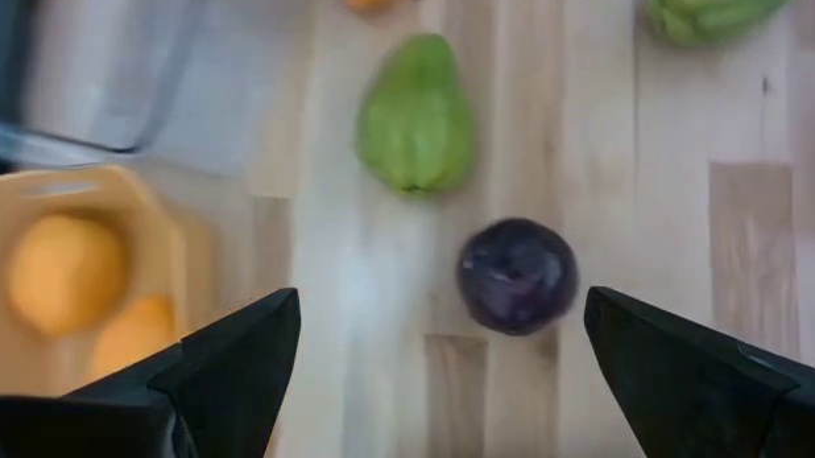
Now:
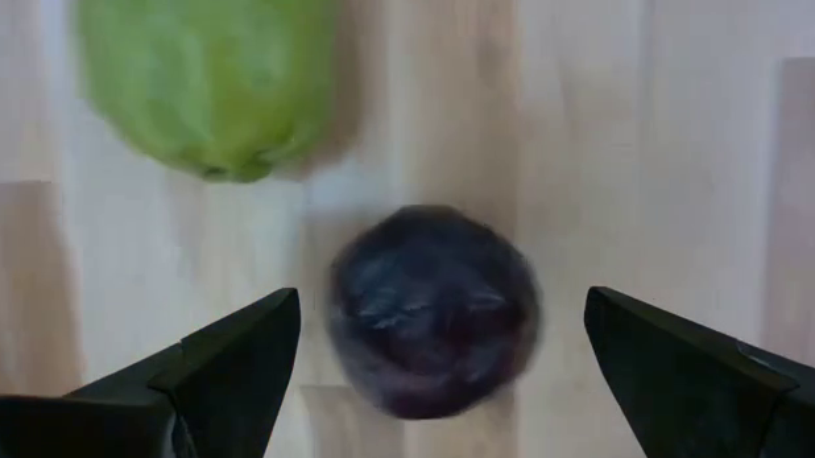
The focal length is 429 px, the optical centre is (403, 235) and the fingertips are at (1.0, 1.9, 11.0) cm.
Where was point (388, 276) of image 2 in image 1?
[491, 249]
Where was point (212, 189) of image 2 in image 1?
[387, 209]
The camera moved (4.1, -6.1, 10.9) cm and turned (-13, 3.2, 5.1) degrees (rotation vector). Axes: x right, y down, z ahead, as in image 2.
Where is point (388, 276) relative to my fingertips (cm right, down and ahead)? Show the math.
Match in image 1: (491, 249)
Lens distortion: small
Corrected for the turn = (491, 249) rotated by (13, -3.2, -5.1) degrees = (464, 144)
Shift in y = 144 - 276 = -132 px
Pixels from centre = 144 - 235 = -91 px
Depth = (focal length × move down - pixels from centre × move ahead) / shift = (429 × (-6.1) - (-91) × 10.9) / (-132) = (-2616.9 - (-991.9)) / (-132) = -1625 / (-132) = 12.3 cm
Right of the camera = (x - centre x) × depth / focal length = (388 - 403) × 12.3 / 429 = -0.4 cm
Down from the camera = (y - centre y) × depth / focal length = (276 - 235) × 12.3 / 429 = 1.2 cm
Offset = (right, down, depth) - fingertips = (-0.4, 1.2, 12.3) - (1.0, 1.9, 11.0) = (-1.4, -0.7, 1.3) cm
Would the fingertips close on that exact spot? no
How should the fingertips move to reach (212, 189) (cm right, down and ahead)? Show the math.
Match in image 1: (387, 209)
Lens distortion: small
Corrected for the turn = (387, 209) rotated by (13, -3.2, -5.1) degrees = (355, 111)
Shift in x = 355 - 212 = 143 px
Pixels from centre = 355 - 403 = -48 px
Depth = (focal length × move right - pixels from centre × move ahead) / shift = (429 × 4.1 - (-48) × 10.9) / 143 = (1758.9 - (-523.2)) / 143 = 2282.1 / 143 = 16.0 cm
Right of the camera = (x - centre x) × depth / focal length = (212 - 403) × 16.0 / 429 = -7.1 cm
Down from the camera = (y - centre y) × depth / focal length = (189 - 235) × 16.0 / 429 = -1.7 cm
Offset = (right, down, depth) - fingertips = (-7.1, -1.7, 16.0) - (1.0, 1.9, 11.0) = (-8.1, -3.6, 5.0) cm
Would the fingertips close on that exact spot? no
